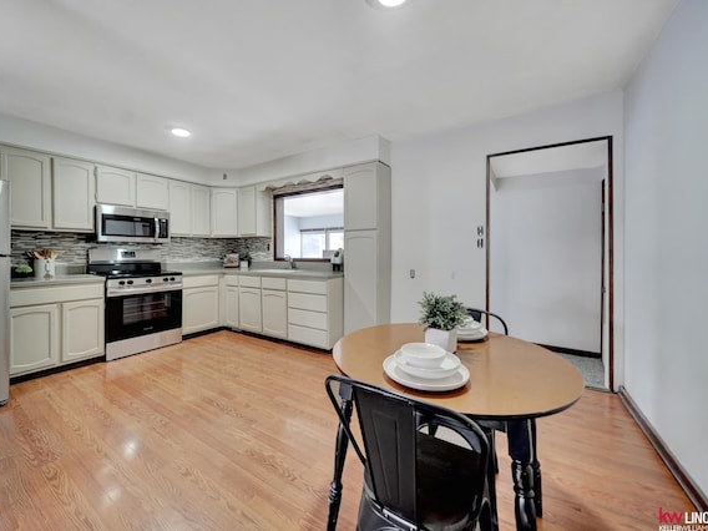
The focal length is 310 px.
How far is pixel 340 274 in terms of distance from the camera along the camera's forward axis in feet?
12.1

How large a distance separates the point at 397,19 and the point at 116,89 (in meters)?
2.18

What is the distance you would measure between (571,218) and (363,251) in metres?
2.37

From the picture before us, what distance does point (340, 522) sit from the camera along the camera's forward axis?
1.34m

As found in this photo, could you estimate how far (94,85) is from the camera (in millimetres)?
2277

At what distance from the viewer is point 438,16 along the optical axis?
167cm

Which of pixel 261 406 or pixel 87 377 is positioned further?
pixel 87 377

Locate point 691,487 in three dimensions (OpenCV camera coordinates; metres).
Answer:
(1.57, 1.04, 1.50)

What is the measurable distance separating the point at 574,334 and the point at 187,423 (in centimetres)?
397

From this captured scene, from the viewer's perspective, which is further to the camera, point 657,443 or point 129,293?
point 129,293

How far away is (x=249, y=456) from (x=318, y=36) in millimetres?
2462

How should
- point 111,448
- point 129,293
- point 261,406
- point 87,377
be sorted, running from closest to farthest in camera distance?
point 111,448, point 261,406, point 87,377, point 129,293

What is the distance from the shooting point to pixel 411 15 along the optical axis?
5.41 feet

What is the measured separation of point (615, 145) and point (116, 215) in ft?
16.2

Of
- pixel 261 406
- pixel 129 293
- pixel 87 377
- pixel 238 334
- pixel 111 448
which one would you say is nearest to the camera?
pixel 111 448

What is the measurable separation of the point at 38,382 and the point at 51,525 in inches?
81.9

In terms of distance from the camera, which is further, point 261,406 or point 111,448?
point 261,406

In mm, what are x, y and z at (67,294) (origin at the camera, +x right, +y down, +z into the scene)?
(-2777, 285, 2887)

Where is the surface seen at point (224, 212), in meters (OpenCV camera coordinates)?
(-1.96, -0.80, 4.61)

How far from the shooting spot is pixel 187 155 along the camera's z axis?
3.94m

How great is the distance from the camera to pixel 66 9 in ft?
5.12

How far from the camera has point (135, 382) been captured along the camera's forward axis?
269 cm

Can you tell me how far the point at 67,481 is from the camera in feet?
4.95
